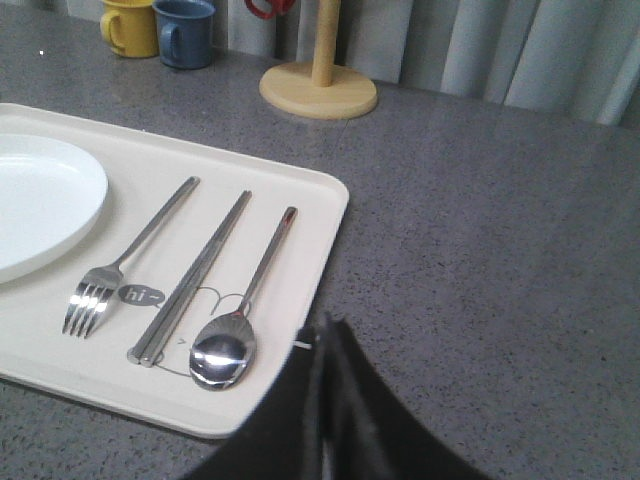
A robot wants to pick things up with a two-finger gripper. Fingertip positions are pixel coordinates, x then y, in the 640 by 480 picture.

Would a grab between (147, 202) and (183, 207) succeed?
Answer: No

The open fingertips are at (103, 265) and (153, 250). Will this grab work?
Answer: No

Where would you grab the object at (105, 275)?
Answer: [[115, 248], [152, 254]]

